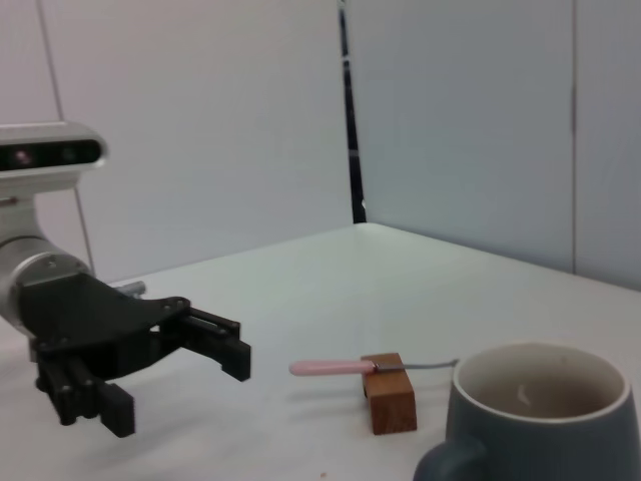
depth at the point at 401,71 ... 824 mm
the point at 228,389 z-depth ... 481 mm
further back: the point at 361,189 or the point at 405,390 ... the point at 361,189
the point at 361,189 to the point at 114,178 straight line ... 390 mm
